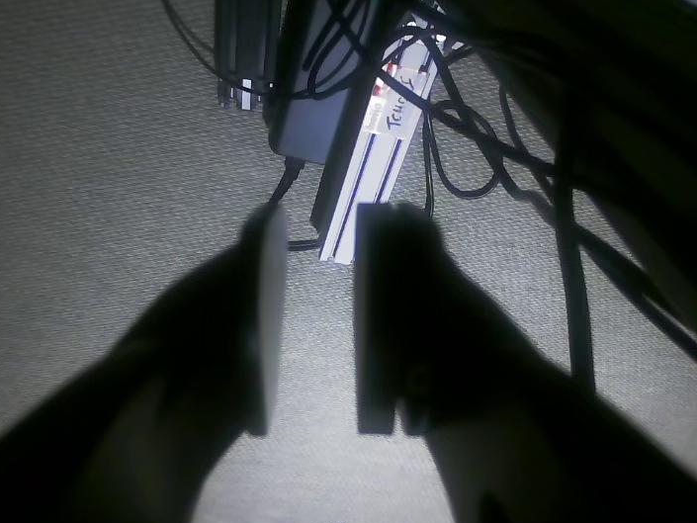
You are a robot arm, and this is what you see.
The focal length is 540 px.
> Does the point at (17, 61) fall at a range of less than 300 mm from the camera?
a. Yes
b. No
b
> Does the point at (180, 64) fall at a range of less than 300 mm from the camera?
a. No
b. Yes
a
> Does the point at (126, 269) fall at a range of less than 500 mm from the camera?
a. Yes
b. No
b
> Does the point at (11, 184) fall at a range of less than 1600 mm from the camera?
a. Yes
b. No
a
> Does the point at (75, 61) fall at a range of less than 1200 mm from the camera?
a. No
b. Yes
b
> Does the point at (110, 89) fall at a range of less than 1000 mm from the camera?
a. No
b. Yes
b
